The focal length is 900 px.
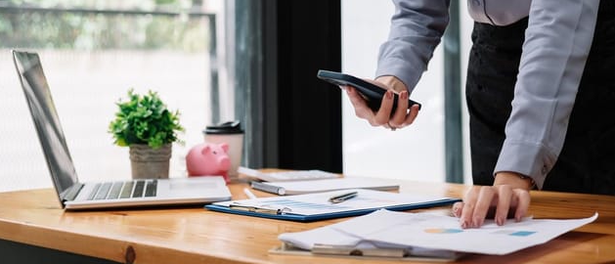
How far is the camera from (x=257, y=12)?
107 inches

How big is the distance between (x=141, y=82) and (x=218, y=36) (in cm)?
29

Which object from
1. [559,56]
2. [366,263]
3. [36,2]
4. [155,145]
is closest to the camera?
[366,263]

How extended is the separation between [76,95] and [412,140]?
50.1 inches

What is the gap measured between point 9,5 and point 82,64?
0.25 m

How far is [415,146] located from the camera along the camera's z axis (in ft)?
10.6

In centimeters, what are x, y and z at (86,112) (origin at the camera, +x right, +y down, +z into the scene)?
(-60, -5, 246)

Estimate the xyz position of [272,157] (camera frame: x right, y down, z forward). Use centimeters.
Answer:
(-11, 8, 270)

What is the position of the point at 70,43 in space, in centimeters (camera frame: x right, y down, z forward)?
(-63, -24, 242)

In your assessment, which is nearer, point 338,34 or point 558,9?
point 558,9

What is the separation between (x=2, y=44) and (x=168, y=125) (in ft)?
2.13

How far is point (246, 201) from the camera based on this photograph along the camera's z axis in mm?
1375

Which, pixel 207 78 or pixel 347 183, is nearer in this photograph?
pixel 347 183

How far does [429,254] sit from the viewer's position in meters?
0.89

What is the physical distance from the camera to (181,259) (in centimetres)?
99

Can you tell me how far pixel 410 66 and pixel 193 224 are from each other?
0.66 m

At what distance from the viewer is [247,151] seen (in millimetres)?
2758

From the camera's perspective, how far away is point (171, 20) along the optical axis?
2.58m

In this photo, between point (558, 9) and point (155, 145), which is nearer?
point (558, 9)

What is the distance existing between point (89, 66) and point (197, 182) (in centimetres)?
84

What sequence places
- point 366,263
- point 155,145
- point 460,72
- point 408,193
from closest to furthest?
point 366,263 → point 408,193 → point 155,145 → point 460,72

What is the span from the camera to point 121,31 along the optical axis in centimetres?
250

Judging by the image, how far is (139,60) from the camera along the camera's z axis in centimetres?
254
